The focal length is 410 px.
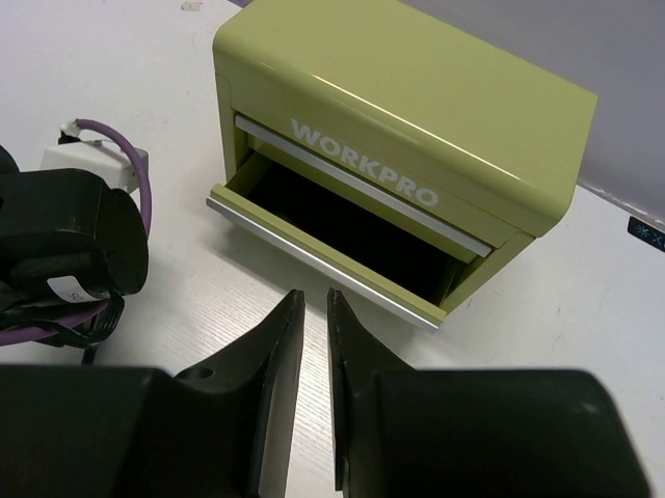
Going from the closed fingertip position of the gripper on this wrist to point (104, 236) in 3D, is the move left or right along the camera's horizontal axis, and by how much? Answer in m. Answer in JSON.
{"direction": "left", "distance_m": 0.101}

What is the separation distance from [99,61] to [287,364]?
0.603m

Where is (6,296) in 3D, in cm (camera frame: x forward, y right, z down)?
(19.9, -16.1, 2.0)

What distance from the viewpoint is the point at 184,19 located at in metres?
0.604

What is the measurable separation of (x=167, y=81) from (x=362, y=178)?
363 millimetres

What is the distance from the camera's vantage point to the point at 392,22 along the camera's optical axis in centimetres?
32.6

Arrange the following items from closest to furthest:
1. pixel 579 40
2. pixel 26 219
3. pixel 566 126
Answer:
1. pixel 26 219
2. pixel 566 126
3. pixel 579 40

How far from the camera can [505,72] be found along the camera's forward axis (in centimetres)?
31.9

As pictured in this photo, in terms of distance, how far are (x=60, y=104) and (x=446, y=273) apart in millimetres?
503

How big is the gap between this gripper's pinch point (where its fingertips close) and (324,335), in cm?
27.1

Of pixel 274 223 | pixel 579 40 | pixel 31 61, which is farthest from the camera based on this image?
pixel 31 61

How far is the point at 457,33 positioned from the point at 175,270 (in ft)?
1.127

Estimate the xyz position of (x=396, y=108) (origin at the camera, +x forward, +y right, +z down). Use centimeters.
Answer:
(28.2, 4.4, -10.2)

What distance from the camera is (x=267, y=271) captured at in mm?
435

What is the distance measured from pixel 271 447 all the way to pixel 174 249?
1.275 feet

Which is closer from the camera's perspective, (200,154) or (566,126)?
(566,126)

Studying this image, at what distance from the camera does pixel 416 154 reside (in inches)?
11.13

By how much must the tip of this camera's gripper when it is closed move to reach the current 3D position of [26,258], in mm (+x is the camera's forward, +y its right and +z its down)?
(39, -137, -15)

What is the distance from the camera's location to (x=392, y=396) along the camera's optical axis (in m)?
0.033

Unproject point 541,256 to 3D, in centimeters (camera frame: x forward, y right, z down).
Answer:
(50.3, 26.0, 0.2)

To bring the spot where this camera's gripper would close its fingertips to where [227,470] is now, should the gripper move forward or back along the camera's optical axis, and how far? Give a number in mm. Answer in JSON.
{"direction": "back", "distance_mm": 92}

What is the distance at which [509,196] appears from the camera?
10.70 inches

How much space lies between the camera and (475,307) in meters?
0.455

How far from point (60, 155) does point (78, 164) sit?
12 millimetres

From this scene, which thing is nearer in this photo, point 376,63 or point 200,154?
point 376,63

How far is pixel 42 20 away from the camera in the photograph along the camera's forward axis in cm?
55.6

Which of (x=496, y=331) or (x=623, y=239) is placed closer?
(x=496, y=331)
